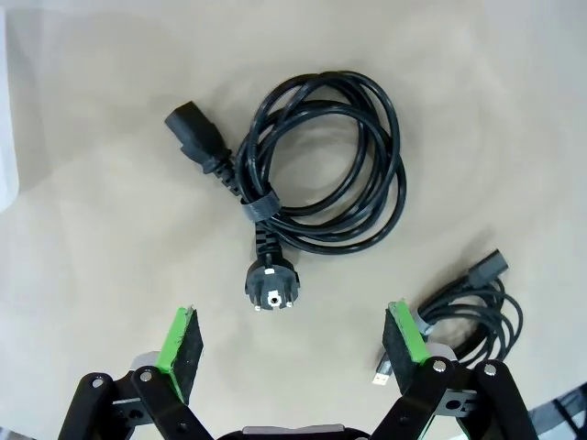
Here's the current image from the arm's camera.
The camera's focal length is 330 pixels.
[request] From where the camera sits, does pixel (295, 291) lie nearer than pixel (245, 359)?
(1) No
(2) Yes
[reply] (2) Yes
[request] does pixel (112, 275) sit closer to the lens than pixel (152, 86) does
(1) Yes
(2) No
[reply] (2) No
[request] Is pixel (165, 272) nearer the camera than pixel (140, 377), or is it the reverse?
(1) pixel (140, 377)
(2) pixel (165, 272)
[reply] (1) pixel (140, 377)
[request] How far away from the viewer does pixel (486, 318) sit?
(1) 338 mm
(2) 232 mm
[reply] (2) 232 mm
